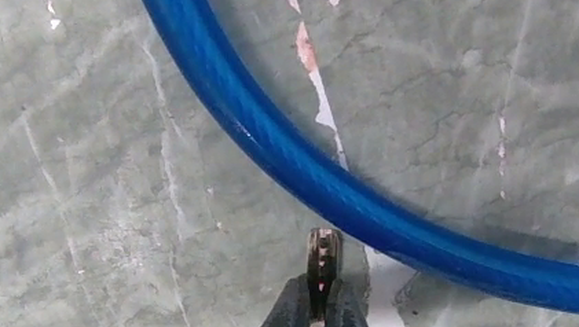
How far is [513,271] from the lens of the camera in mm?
133

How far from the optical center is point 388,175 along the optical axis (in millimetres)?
137

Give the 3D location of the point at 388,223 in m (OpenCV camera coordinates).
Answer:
(0.023, 0.014, 0.132)

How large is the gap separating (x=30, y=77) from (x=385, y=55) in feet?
0.25

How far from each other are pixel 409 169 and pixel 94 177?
74 millimetres

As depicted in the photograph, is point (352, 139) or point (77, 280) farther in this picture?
point (77, 280)

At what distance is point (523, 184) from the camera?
135 mm

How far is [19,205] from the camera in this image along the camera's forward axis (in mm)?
149

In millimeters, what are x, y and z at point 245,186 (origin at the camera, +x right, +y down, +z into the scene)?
(-10, 6, 142)

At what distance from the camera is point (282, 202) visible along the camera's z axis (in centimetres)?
14.2

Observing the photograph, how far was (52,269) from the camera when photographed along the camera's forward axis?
0.15 m

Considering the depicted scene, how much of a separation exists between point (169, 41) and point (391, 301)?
3.20 inches

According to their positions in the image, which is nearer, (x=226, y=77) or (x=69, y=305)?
(x=226, y=77)

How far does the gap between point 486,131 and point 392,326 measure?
0.06 metres

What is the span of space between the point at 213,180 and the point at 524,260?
0.08m

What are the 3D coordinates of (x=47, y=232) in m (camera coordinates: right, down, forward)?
(-0.059, 0.017, 0.151)

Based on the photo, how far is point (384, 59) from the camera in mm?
128

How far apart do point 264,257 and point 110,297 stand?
4.2 cm

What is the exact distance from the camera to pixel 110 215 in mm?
148

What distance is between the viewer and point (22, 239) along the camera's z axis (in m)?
0.15

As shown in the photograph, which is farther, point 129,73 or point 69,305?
point 69,305
